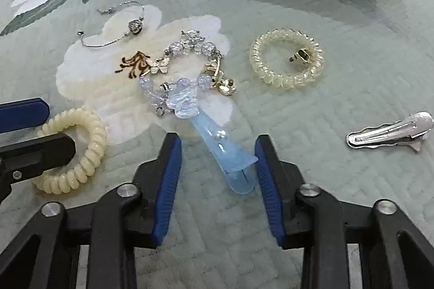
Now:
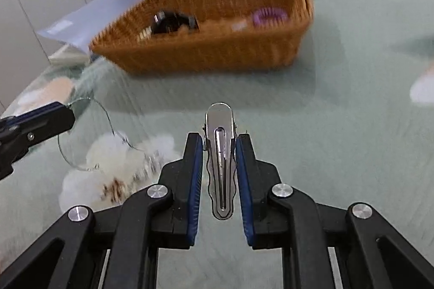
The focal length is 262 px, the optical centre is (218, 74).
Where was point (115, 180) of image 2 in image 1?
[139, 55]
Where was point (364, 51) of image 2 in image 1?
[419, 4]
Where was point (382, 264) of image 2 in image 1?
on the gripper
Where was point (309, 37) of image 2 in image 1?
out of view
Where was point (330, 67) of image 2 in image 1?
[389, 4]
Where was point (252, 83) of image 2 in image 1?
out of view
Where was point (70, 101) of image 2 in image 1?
out of view
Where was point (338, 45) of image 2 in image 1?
out of view
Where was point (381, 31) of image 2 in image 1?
out of view
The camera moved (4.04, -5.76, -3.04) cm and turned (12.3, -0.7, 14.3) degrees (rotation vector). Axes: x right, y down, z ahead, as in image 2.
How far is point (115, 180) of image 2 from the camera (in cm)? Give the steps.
In image 1: (139, 55)
Lens distortion: too large to triangulate
Estimated depth ≈ 20.7 cm
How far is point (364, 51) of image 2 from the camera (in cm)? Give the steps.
In image 1: (419, 4)
Lens distortion: too large to triangulate
Estimated depth ≈ 26.7 cm
